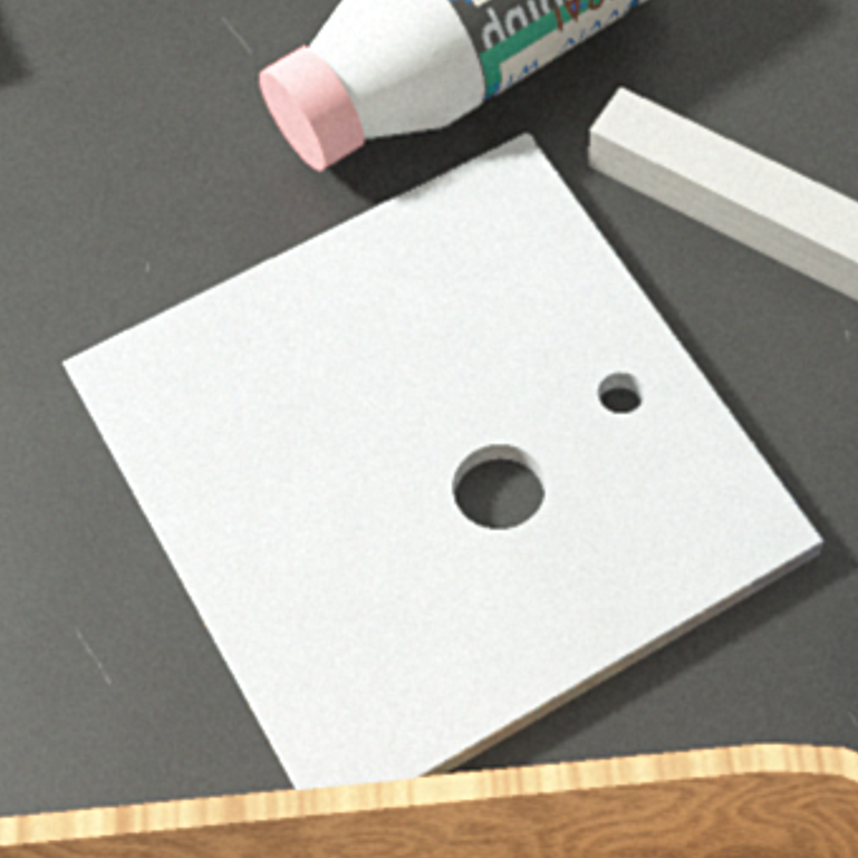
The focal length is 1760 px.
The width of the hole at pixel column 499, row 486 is 2.4 cm.
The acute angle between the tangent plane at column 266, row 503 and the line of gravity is 90°.
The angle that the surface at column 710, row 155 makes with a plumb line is 90°.
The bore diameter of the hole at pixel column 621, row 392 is 1.2 cm.
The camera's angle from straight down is 26°.
